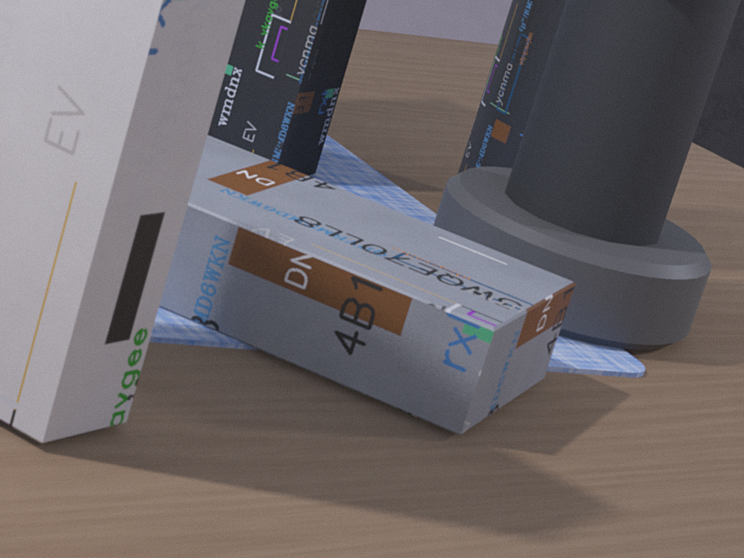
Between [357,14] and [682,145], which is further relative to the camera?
[357,14]

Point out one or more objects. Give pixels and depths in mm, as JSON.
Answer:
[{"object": "box", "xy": [360, 291], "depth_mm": 760}]

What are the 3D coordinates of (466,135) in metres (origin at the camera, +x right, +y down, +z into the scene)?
(0.046, -0.070, 1.168)

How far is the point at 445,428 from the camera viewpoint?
75.7cm

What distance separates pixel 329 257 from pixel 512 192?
0.17 m

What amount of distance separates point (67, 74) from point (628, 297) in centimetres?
31.2

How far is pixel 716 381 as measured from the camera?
35.44 inches

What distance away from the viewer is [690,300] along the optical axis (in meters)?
0.91

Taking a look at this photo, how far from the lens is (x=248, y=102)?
0.97 m

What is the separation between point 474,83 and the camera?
1.29 m

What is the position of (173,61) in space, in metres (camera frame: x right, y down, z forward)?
(-0.053, -0.058, 0.631)

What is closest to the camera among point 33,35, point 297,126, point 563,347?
point 33,35

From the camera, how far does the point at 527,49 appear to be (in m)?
0.98

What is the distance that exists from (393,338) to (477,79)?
1.848 ft

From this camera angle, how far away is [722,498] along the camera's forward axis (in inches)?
30.68

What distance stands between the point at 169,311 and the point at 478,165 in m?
0.24

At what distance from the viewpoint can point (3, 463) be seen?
0.64 m

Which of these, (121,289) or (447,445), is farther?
(447,445)
